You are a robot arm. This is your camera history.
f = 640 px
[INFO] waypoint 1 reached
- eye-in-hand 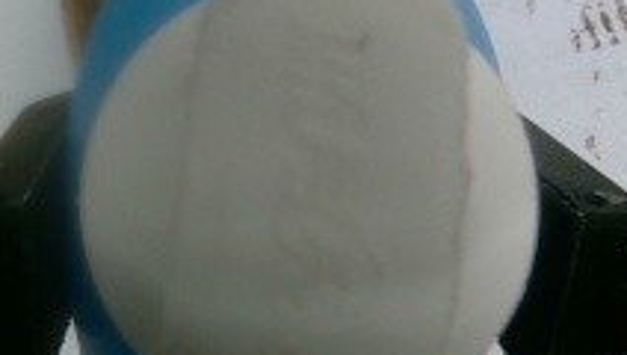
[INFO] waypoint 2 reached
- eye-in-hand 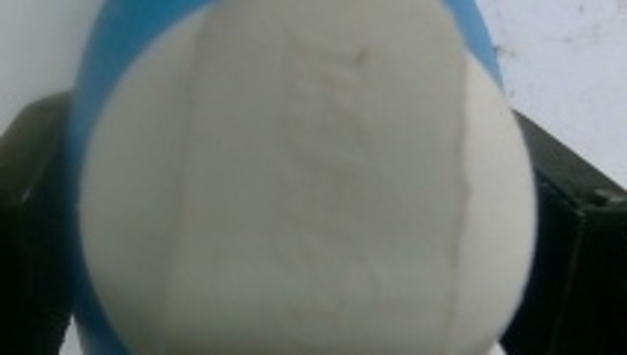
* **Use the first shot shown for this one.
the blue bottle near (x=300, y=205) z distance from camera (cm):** 6.5
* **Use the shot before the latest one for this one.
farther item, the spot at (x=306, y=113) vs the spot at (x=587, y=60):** spot at (x=587, y=60)
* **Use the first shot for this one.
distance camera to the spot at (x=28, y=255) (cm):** 7.2
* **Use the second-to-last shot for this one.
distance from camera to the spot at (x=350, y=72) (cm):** 6.5
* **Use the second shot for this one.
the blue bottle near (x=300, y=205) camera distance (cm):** 6.5
